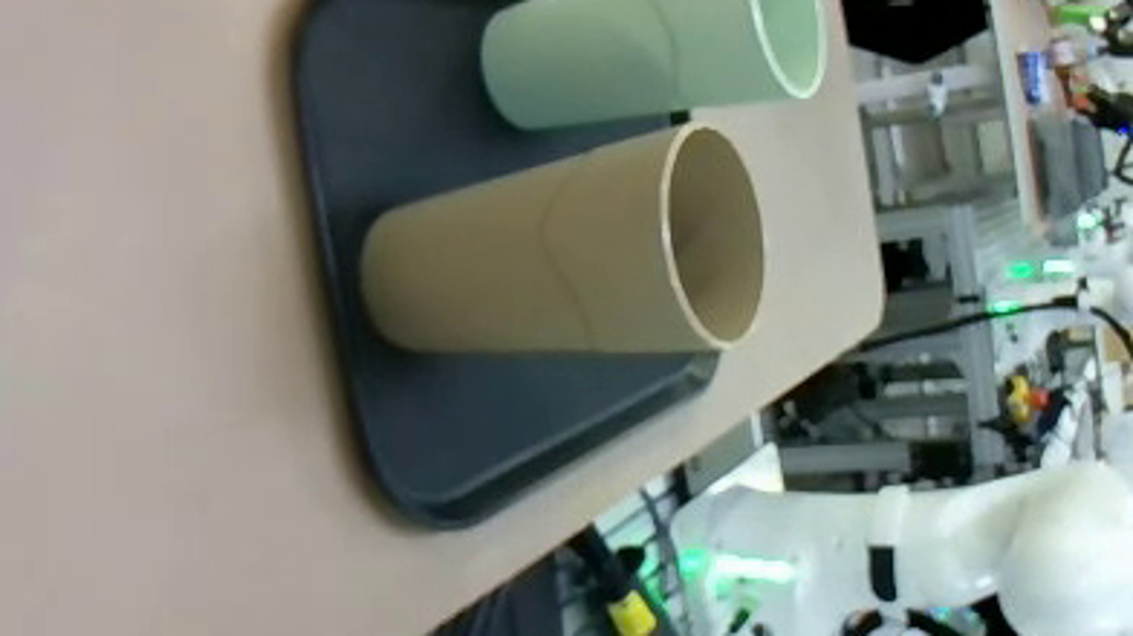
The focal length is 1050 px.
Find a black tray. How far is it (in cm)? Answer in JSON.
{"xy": [400, 119], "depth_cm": 46.3}
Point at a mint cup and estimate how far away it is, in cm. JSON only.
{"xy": [721, 24], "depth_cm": 44.3}
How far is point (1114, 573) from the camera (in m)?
0.81
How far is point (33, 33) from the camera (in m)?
0.29
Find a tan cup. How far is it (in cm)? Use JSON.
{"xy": [611, 250], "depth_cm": 36.1}
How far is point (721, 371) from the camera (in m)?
0.74
